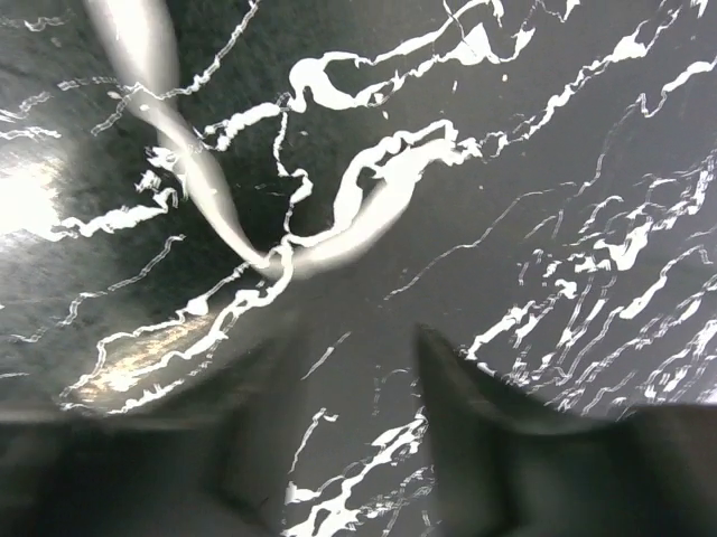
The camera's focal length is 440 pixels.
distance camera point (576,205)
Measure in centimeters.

Looks like 25.1 centimeters.

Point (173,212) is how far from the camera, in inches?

Around 5.8 inches.

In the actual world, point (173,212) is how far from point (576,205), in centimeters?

I get 21.4 centimeters.

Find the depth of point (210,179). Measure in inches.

It's 5.9 inches away.

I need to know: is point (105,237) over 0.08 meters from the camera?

yep

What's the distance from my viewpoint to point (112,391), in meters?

About 0.156 meters from the camera.

